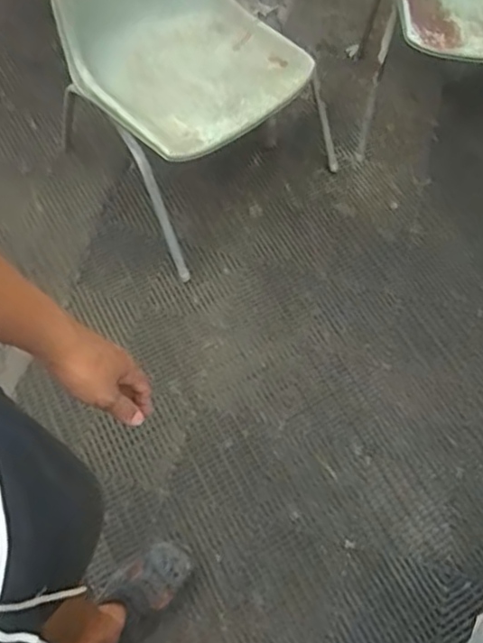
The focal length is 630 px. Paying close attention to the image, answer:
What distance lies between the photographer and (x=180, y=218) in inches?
63.94

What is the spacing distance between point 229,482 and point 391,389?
0.416 metres

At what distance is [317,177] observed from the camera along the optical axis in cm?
167.5

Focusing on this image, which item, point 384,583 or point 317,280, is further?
point 317,280

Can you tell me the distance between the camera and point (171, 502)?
1.362m

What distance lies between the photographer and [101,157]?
1.739 metres

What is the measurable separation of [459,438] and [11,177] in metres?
1.351

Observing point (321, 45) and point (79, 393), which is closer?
point (79, 393)

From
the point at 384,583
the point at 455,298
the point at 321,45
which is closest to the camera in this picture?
the point at 384,583

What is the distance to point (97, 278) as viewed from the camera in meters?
1.585

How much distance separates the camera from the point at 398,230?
5.288ft

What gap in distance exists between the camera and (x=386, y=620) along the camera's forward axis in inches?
48.58

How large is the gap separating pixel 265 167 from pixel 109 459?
842 mm

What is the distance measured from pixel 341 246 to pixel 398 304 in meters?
0.214

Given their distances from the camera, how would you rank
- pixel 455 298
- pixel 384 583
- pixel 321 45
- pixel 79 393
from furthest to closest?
pixel 321 45
pixel 455 298
pixel 384 583
pixel 79 393

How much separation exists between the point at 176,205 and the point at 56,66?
621mm

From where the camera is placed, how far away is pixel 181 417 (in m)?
1.432

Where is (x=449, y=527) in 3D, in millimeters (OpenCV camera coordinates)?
(432, 426, 1298)

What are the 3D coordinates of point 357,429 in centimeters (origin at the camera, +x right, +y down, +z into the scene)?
(26.0, 24.0, 140.4)

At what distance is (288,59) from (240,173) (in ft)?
1.199

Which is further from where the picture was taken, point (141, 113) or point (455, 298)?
point (455, 298)

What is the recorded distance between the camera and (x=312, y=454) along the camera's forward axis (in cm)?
138.8

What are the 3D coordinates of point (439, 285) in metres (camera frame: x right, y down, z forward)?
(0.498, -0.091, 1.535)
